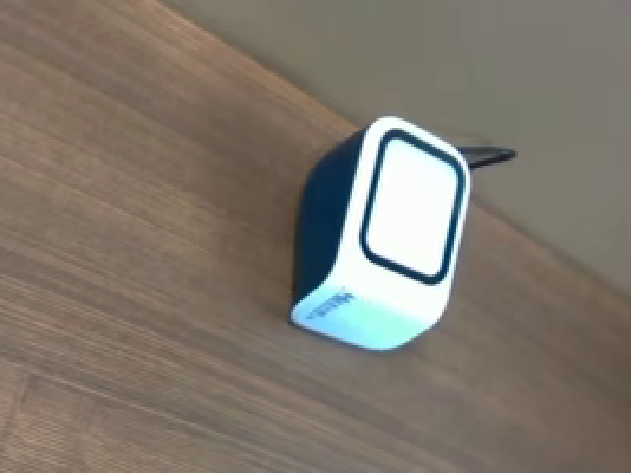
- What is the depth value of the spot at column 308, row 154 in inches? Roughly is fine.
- 22in
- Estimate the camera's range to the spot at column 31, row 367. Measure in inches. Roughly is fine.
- 14in
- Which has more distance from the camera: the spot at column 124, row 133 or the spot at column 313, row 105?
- the spot at column 313, row 105
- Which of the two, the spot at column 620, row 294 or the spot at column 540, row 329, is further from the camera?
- the spot at column 620, row 294
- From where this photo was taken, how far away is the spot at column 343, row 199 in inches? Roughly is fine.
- 18in
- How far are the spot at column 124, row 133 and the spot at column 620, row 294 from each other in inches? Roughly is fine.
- 20in
